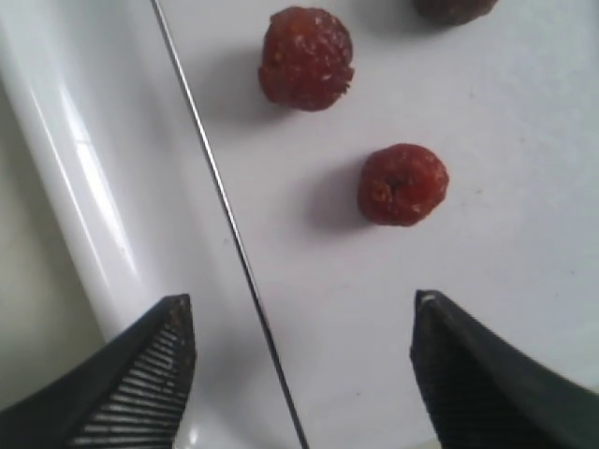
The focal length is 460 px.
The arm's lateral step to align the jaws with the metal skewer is 38 mm left.
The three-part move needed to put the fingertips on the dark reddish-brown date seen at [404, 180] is 28 mm right, 33 mm up and 22 mm forward.
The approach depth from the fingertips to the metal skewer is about 45 mm.
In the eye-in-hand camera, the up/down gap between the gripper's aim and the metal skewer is 62 mm up.
